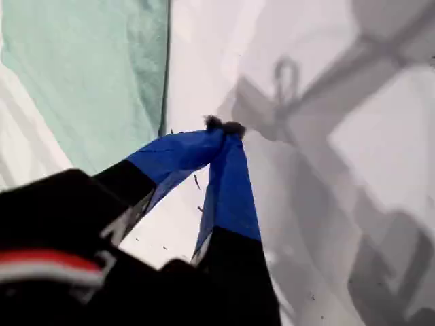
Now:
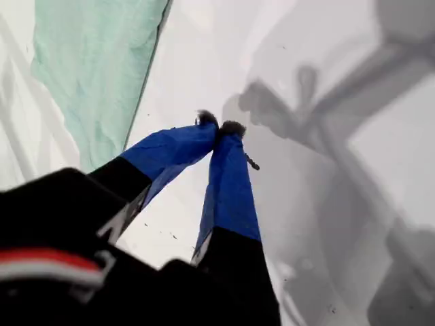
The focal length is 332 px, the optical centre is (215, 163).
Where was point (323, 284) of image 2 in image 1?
[303, 266]
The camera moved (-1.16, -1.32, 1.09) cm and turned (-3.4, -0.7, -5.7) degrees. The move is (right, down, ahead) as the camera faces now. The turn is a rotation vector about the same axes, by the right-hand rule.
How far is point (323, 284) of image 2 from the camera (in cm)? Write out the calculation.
Same point in image 1: (303, 266)
Lens distortion: small
With the camera's turn undone = (303, 266) rotated by (3.4, 0.7, 5.7) degrees = (296, 253)
Disparity in y = 253 - 284 = -31 px
Pixels from centre = 253 - 163 = 90 px
Depth = (focal length * move down - pixels from centre * move ahead) / disparity = (332 * (-1.32) - 90 * 1.09) / (-31) = (-438.24 - 98.1) / (-31) = -536.34 / (-31) = 17.3 cm
